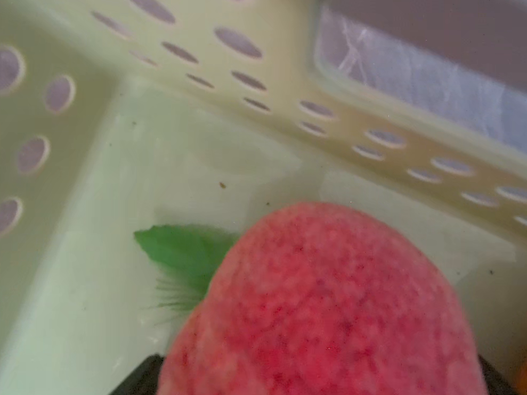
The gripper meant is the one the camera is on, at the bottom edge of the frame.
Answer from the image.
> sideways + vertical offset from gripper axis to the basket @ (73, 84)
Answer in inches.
left: 2.3 in; up: 2.6 in
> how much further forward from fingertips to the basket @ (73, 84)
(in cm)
2.4 cm
